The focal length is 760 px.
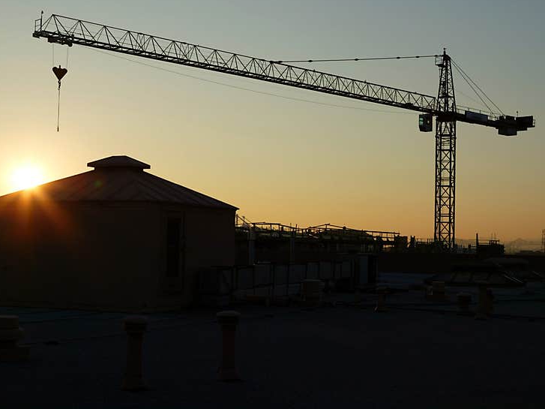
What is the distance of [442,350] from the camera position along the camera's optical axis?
14.7 metres

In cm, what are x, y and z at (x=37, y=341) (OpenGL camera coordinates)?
(-474, -275, -1528)

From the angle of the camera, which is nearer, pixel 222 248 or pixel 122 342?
pixel 122 342

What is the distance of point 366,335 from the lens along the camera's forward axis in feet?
56.4

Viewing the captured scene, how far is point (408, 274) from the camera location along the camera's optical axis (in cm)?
5460

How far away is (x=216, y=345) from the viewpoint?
15.1 metres

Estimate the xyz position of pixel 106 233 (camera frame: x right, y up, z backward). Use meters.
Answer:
(-4.98, -0.85, -22.73)

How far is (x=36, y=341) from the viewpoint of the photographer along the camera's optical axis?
1513cm

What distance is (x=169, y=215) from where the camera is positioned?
23.0 m

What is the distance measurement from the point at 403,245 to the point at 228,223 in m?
46.3

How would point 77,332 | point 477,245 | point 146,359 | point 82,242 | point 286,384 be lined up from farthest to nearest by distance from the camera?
1. point 477,245
2. point 82,242
3. point 77,332
4. point 146,359
5. point 286,384

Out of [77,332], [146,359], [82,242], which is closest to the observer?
[146,359]

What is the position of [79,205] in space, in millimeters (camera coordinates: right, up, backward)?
(-5895, -25, -23259)

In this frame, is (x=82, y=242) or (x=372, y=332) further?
(x=82, y=242)

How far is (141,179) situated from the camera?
2482 centimetres

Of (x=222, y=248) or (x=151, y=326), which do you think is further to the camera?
(x=222, y=248)

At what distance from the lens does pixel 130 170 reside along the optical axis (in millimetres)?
25866

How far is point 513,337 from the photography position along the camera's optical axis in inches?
667

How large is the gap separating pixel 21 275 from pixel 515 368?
16.3m

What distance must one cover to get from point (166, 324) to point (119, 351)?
5115mm

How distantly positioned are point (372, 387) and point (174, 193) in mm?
14840

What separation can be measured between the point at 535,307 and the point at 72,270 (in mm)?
15462

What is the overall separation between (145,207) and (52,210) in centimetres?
334
